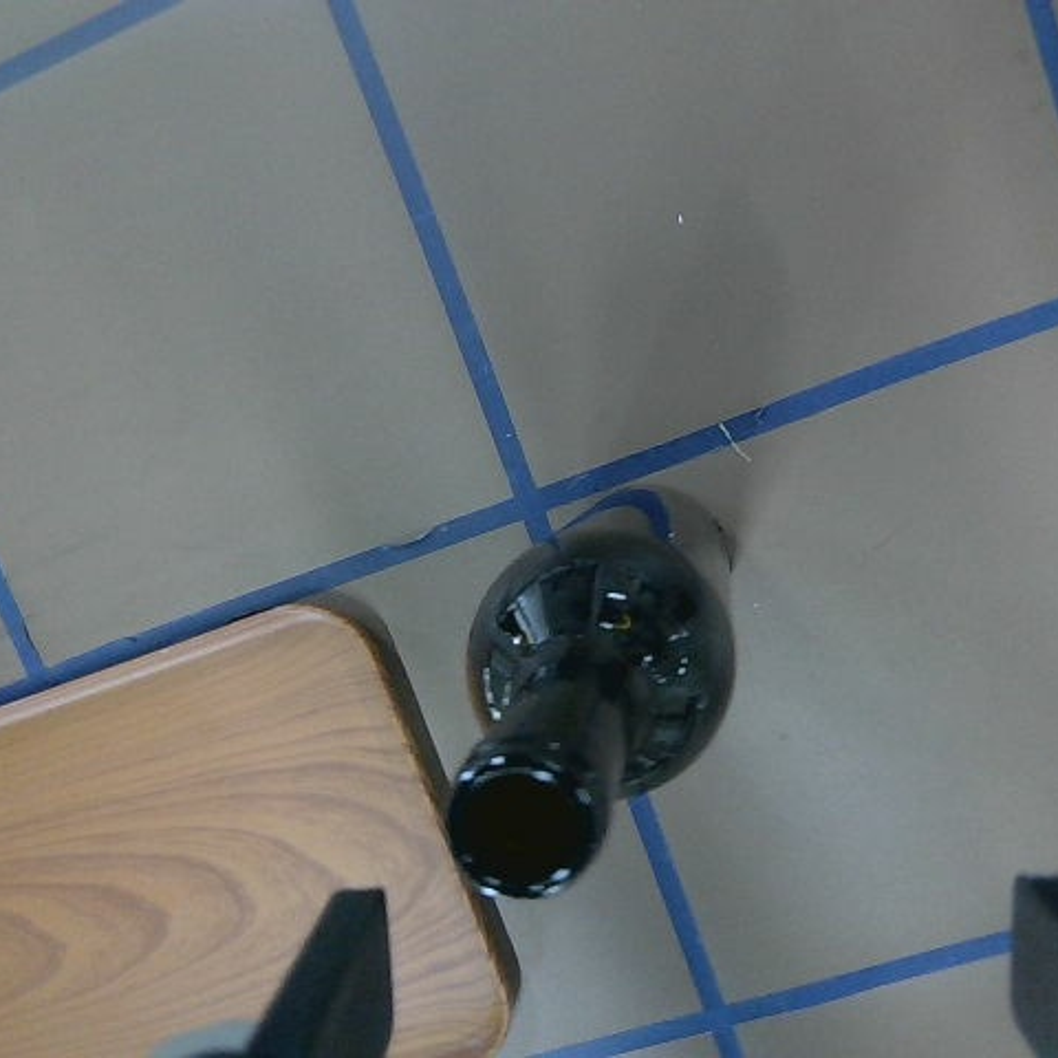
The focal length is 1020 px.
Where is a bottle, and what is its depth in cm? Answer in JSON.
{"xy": [560, 693], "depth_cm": 24.1}
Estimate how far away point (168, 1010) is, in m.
0.496
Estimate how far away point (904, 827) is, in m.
0.443
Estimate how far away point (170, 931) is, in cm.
48.8
